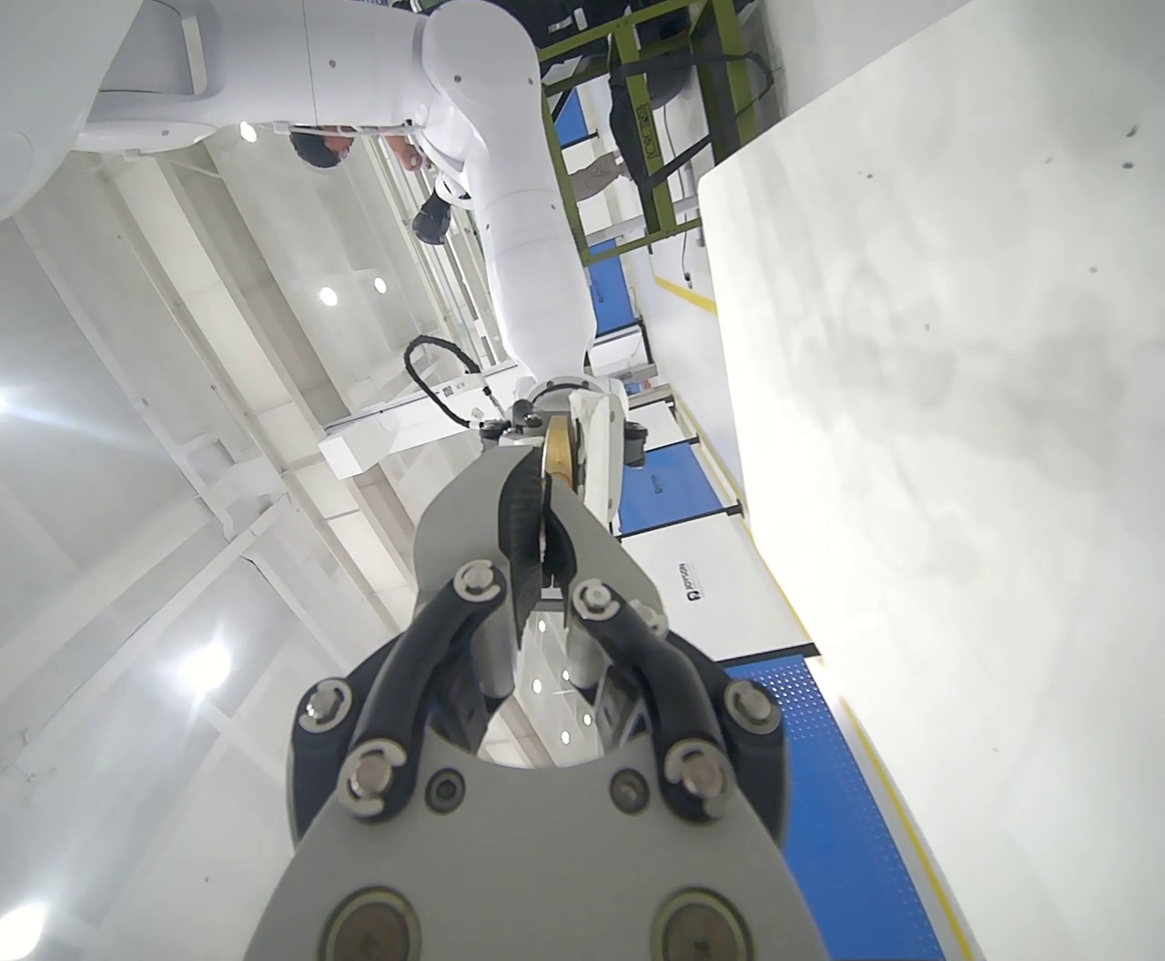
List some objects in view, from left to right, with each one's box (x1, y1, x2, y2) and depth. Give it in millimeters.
green metal frame: [539, 0, 757, 266], 1343 mm
blue pegboard panel: [588, 239, 636, 336], 6095 mm
black strap: [610, 52, 775, 192], 1299 mm
blue pegboard panel: [619, 442, 724, 536], 4176 mm
white partition panel: [623, 514, 806, 661], 2982 mm
white partition panel: [632, 401, 687, 450], 5245 mm
blue pegboard panel: [728, 656, 944, 961], 1541 mm

